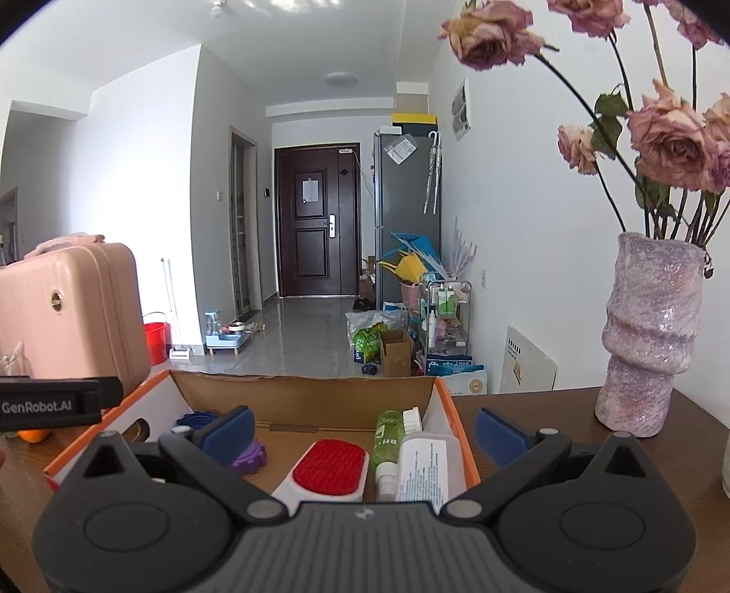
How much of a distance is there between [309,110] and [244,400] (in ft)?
14.596

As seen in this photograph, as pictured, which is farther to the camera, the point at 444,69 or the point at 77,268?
the point at 444,69

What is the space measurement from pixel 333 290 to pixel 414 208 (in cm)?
219.7

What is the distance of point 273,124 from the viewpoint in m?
3.939

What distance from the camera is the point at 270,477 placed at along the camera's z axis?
0.987 ft

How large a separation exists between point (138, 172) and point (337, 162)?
8.801ft

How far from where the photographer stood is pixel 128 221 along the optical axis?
89.30 inches

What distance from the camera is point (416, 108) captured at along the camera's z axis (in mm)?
2958

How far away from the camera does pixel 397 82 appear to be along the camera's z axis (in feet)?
9.442

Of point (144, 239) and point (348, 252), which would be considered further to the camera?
point (348, 252)

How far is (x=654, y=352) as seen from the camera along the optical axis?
273 mm

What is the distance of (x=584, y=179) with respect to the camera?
702 mm

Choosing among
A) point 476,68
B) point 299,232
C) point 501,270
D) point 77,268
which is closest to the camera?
point 476,68

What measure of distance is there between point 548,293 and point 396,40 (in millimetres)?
2662

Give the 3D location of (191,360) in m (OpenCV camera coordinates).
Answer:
(-1.464, 0.256, 2.573)

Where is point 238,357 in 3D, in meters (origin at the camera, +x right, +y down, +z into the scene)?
(-1.044, 0.231, 2.634)

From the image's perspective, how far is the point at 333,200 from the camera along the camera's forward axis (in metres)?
4.323

